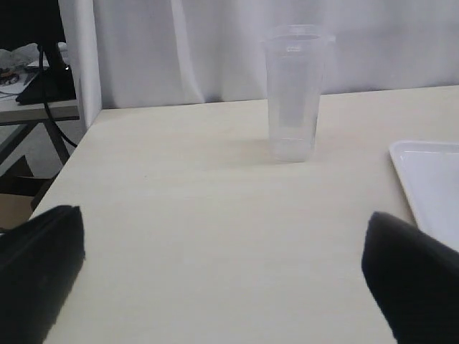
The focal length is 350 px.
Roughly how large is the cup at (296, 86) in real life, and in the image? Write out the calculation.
Physical size ≈ 18.0 cm
Edges: (296, 25), (296, 161)
Apparent size = 161 − 25 = 136 px
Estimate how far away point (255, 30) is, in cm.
60.9
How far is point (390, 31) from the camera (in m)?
0.632
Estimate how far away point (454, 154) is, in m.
0.477
